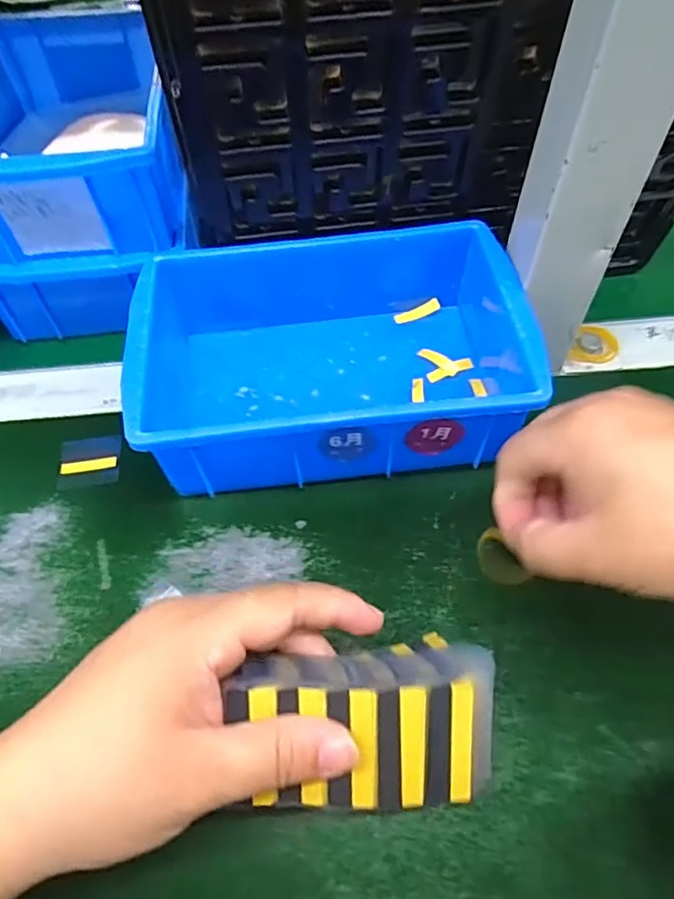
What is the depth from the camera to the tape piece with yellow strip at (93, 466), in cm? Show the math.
Edge pixels: (59, 462), (119, 462)
Real size parallel to the image plane ≈ 3.4 cm
Apparent size = 119 - 59 = 60 px
Focal length ≈ 580 px
Depth = focal length · real size / apparent size = 580 · 3.4 / 60 = 32.9 cm
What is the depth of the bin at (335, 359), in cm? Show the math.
Edge pixels: (119, 385), (543, 340)
Real size parallel to the image plane ≈ 23.6 cm
Apparent size = √((543 - 119)² + (385 - 340)²) = 426 px
Depth = focal length · real size / apparent size = 580 · 23.6 / 426 = 32.1 cm
